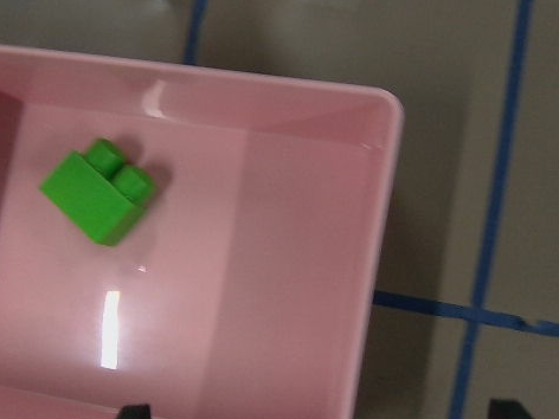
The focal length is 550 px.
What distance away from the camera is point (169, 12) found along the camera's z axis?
43.6 cm

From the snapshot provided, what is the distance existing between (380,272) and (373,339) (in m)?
0.048

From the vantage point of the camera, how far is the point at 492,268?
389 mm

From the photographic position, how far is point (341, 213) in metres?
0.403

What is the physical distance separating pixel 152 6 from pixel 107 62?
0.448 ft

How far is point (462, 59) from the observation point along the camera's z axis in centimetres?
40.7

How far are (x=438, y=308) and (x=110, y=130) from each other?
0.280 meters

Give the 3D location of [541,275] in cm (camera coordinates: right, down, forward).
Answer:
(18.3, 4.6, 38.5)

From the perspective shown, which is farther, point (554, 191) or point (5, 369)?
point (5, 369)

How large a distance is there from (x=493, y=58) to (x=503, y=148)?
0.067 meters

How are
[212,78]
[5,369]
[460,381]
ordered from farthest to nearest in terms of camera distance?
[5,369] → [460,381] → [212,78]

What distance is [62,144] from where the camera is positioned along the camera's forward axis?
1.417 ft

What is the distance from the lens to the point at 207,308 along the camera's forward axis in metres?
0.406

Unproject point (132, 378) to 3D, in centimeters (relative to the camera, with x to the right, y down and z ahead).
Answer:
(-11.0, 12.6, 40.8)

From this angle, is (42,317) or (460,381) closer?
(460,381)

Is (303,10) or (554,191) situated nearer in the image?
(554,191)

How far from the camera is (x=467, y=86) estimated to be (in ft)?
1.326

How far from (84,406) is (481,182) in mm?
331

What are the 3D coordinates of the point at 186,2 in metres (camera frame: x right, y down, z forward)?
(-0.073, -0.163, 0.435)

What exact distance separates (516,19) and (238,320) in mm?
300

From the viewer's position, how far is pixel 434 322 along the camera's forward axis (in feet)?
1.280

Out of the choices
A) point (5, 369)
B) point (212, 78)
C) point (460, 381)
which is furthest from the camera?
point (5, 369)

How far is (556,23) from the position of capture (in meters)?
0.402
